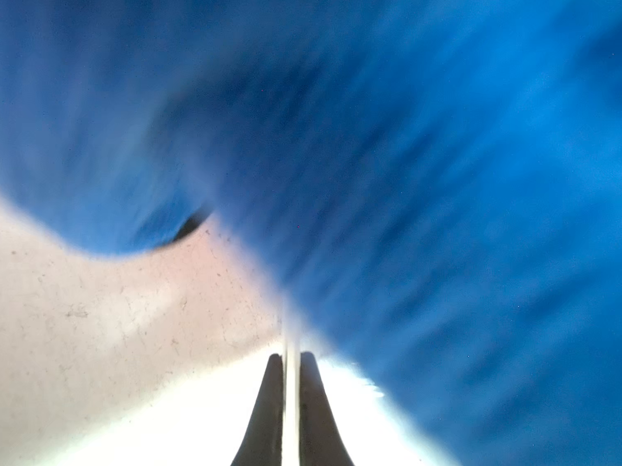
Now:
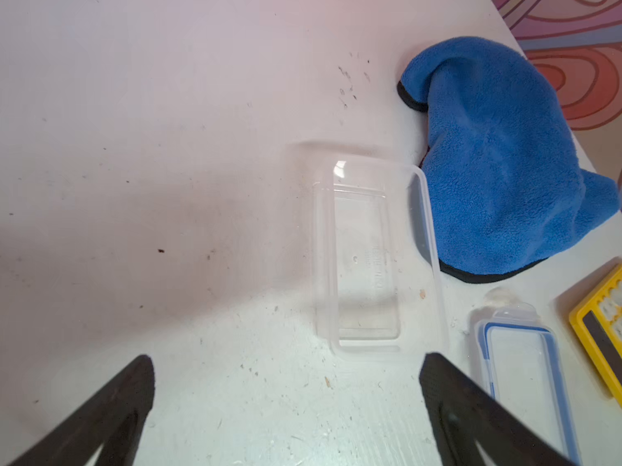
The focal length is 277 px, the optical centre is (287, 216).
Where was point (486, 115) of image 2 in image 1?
out of view
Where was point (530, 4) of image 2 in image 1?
out of view
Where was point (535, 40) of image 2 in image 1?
out of view
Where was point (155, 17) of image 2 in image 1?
out of view
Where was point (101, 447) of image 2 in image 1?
on the gripper
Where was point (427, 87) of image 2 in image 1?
out of view
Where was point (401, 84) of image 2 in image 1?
out of view
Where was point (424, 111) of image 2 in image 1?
out of view
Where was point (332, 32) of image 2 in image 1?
out of view
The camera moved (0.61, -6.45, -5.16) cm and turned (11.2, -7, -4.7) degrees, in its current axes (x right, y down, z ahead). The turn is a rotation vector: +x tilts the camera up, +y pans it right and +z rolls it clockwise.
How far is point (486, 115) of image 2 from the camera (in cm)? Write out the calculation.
Match in image 1: out of view, so can't triangulate
Depth ≈ 27.6 cm
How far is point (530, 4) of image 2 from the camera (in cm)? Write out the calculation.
Match in image 1: out of view, so can't triangulate
Depth ≈ 42.9 cm
